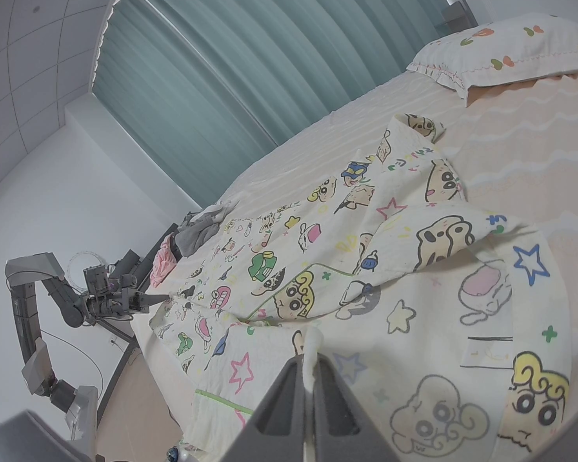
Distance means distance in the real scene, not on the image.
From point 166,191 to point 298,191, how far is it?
2.744 m

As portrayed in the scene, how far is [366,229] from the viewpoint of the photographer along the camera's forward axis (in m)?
0.182

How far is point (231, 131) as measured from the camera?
1.768 m

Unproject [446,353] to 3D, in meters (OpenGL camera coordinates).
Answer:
(0.081, -0.062, -0.075)

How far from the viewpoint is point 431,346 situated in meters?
0.082

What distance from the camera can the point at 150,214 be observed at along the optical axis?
2.393 meters

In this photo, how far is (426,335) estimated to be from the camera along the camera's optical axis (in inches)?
3.49

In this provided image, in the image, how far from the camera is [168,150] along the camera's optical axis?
2232 millimetres

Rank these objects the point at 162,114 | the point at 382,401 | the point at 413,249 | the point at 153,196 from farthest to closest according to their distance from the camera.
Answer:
the point at 153,196, the point at 162,114, the point at 413,249, the point at 382,401

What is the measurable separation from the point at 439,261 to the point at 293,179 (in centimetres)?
44.5

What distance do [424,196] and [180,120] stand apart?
2.380 m

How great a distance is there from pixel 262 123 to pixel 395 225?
5.825 ft

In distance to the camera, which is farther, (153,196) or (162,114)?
(153,196)

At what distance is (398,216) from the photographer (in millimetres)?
158

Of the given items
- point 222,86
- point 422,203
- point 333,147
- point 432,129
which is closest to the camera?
point 422,203

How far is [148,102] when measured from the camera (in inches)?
70.85

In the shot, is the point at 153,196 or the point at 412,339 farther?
the point at 153,196

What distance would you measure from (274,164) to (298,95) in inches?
33.22

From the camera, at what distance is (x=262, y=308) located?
17.7 cm

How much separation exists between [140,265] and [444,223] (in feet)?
9.139

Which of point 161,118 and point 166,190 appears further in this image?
point 166,190

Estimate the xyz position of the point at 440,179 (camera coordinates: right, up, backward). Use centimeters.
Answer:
(13.6, 5.0, -15.4)

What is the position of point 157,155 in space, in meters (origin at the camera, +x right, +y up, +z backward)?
(-1.734, 1.018, -2.366)
